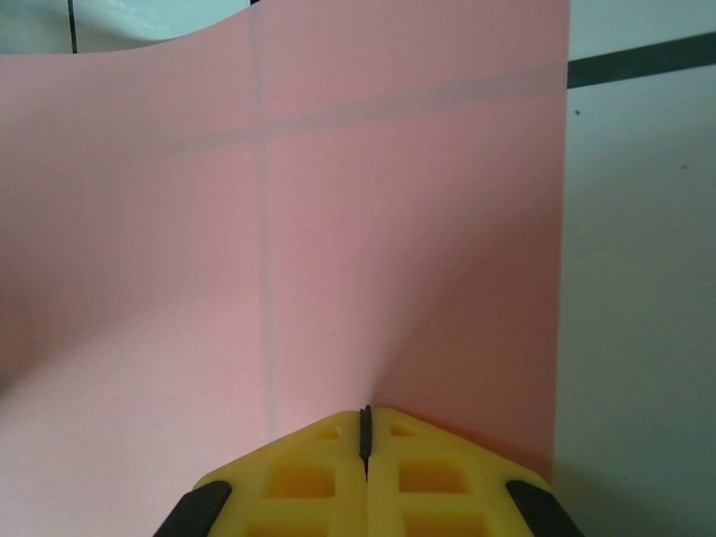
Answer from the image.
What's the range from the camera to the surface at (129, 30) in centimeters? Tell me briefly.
That's 13.7 centimeters.
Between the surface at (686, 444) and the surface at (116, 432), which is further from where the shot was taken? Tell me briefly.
The farther one is the surface at (116, 432).
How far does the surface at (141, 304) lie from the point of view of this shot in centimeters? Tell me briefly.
Maybe 14.9 centimeters.
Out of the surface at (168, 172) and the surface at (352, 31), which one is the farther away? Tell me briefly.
I'd go with the surface at (168, 172).
